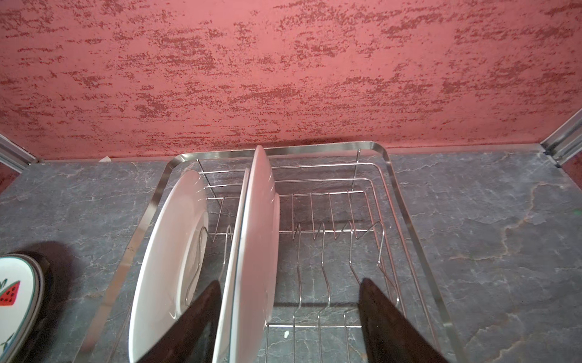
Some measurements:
the depth move for the dish rack at (344, 240) to reach the plate at (174, 252), relative to the camera, is closer
Which way the plate at (174, 252) moves to reach the dish rack at (344, 240), left or right in the image: right.
